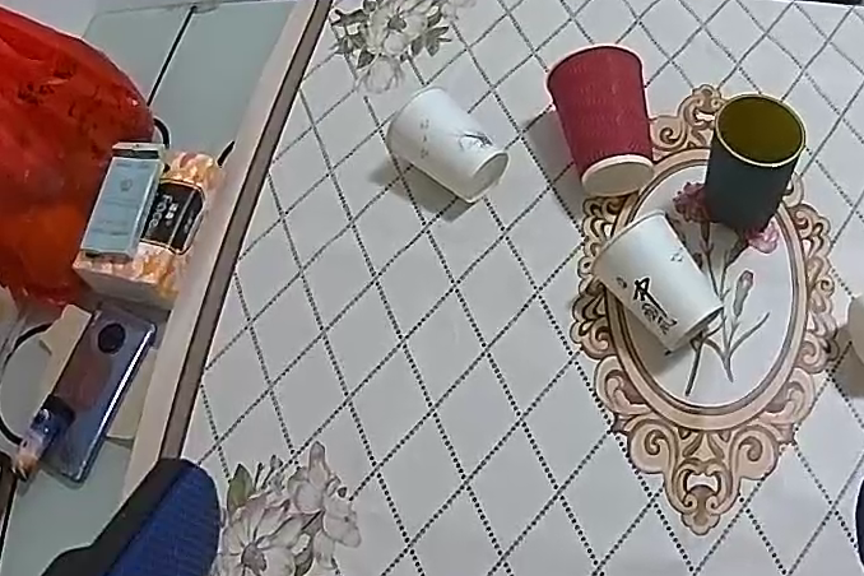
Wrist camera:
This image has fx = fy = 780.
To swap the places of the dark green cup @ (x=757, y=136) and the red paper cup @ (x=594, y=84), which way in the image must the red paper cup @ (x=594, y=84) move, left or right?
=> Right
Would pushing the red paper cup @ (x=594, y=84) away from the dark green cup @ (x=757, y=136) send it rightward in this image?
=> No
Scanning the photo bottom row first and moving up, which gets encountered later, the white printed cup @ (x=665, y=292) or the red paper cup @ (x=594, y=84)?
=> The red paper cup
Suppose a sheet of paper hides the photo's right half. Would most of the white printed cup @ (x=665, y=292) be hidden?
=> Yes
